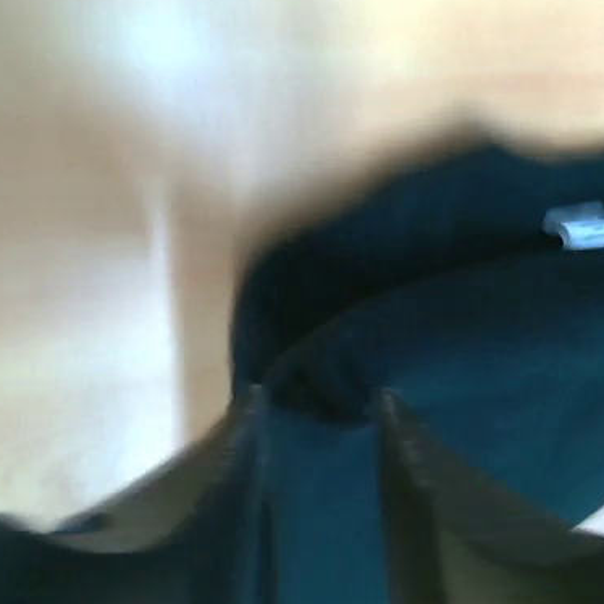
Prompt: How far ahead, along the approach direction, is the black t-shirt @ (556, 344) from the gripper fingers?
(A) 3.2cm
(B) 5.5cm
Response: (B) 5.5cm

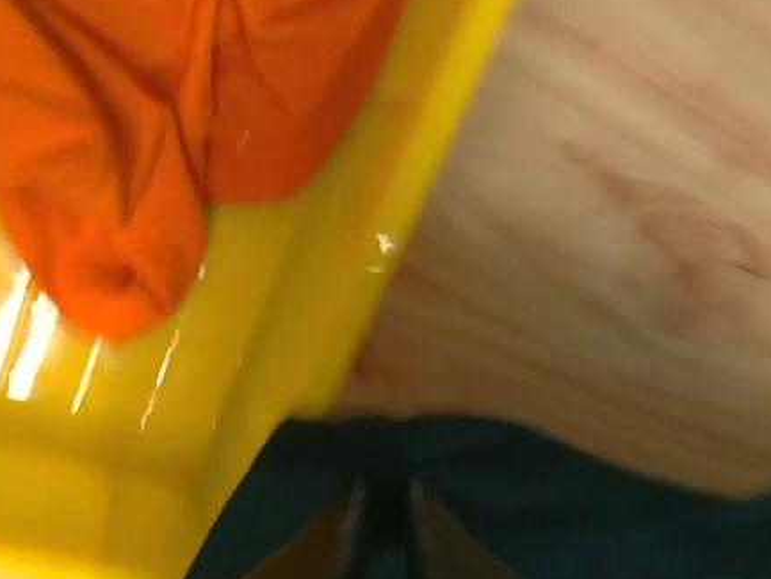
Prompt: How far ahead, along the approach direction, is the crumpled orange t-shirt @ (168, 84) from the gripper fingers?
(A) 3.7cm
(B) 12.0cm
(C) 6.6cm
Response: (B) 12.0cm

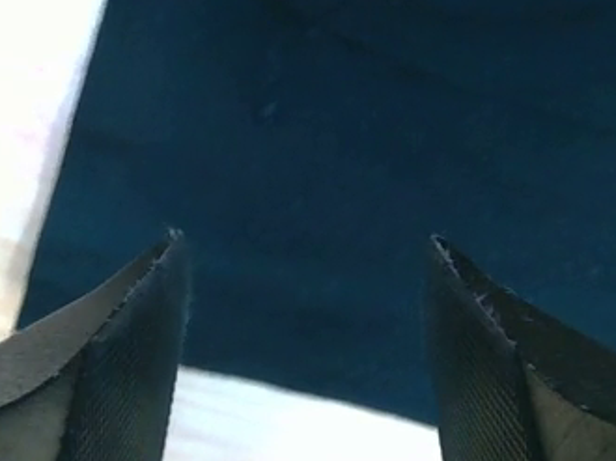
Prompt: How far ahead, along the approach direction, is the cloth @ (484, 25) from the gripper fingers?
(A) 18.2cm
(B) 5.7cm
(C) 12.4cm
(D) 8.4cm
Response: (D) 8.4cm

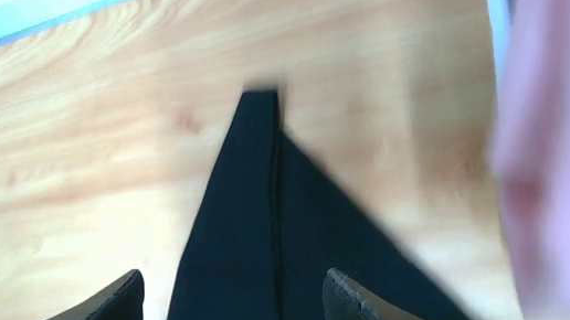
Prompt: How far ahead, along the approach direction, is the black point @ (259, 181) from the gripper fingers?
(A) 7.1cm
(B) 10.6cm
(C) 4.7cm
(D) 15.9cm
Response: (B) 10.6cm

